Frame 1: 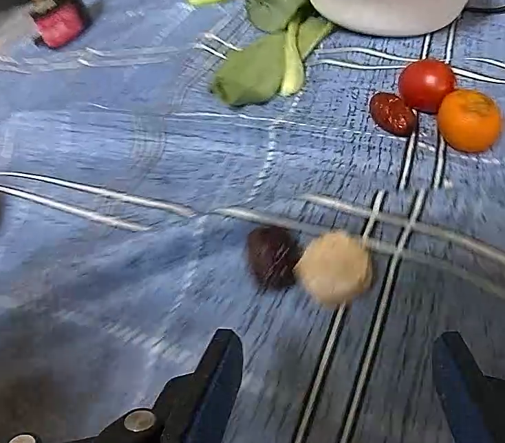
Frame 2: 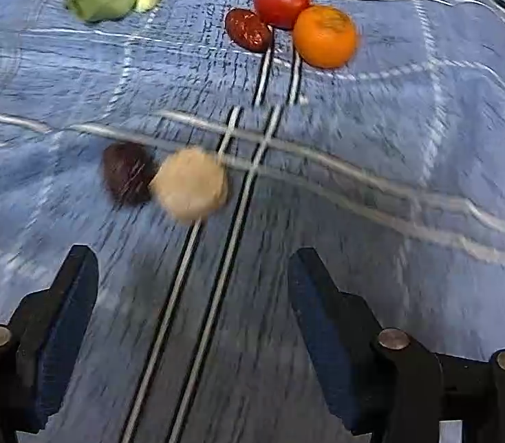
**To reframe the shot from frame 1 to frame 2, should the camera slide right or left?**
Right

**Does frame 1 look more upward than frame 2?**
Yes

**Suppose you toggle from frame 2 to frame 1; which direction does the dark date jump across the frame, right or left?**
Right

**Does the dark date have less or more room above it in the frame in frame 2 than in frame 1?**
Less

